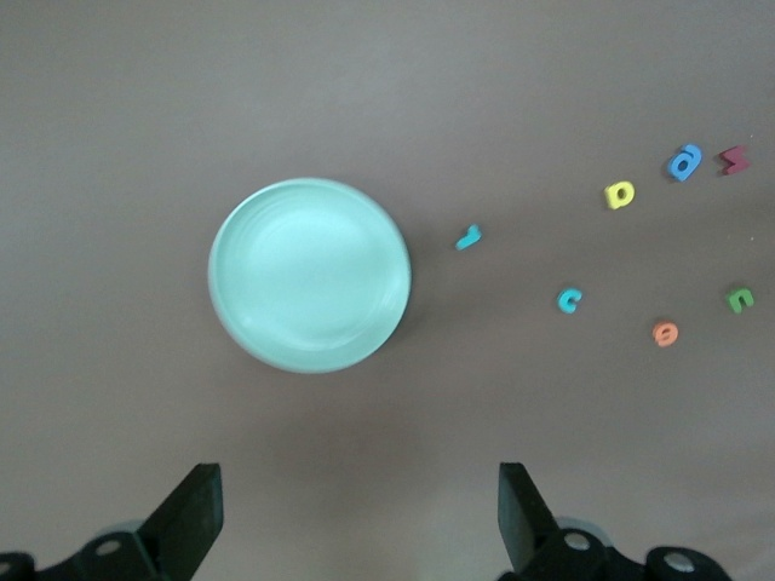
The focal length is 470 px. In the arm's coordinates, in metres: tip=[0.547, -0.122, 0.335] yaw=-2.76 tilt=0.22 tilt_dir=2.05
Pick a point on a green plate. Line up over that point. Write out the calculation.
Green plate: pixel (310, 272)
Where the gripper would land: (372, 257)
Gap right in the picture ≈ -0.065 m
Gap up in the picture ≈ -0.014 m
Picture right, in the arm's axes = (cos(yaw), sin(yaw)) = (cos(-2.76), sin(-2.76)) = (-0.928, -0.372)
Picture up, in the arm's axes = (-sin(yaw), cos(yaw)) = (0.372, -0.928)
Move = gap right × picture right + gap up × picture up = -0.065 × (-0.928, -0.372) + (-0.014) × (0.372, -0.928) = (0.055, 0.037) m
Goal = tip + move = (0.547, -0.122) + (0.055, 0.037) = (0.602, -0.085) m
Distance to move = √(0.055² + 0.037²) = 0.066 m
Lined up to begin with (within 0.02 m)? 0.066 ≥ 0.02, so no
